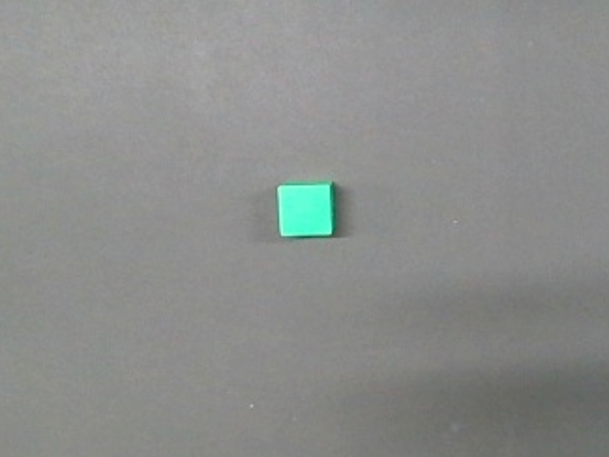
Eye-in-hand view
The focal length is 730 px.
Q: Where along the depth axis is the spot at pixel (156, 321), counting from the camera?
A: 56 cm.
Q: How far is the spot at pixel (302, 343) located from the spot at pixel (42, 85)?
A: It's about 27 cm.
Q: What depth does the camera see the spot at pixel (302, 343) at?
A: Maybe 55 cm.
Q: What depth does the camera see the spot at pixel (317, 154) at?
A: Depth: 53 cm.
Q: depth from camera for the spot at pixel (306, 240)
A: Around 54 cm.
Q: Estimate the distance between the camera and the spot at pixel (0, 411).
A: 59 cm, roughly.
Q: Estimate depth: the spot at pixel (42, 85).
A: About 55 cm from the camera.
